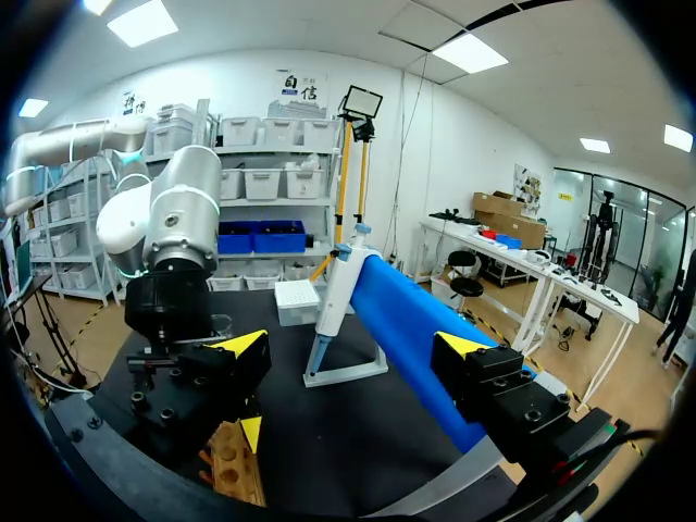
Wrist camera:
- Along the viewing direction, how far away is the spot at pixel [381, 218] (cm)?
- 259.4cm from the camera.
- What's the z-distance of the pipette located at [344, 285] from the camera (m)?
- The camera is 0.261m from the pipette located at [344, 285].
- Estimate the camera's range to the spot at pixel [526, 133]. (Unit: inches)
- That's 115.9in.
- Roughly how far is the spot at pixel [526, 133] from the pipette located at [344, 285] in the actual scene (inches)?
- approx 190.7in
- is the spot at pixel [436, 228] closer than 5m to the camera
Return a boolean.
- True
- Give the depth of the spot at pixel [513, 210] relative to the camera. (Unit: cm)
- The camera is 291.0cm from the spot at pixel [513, 210].
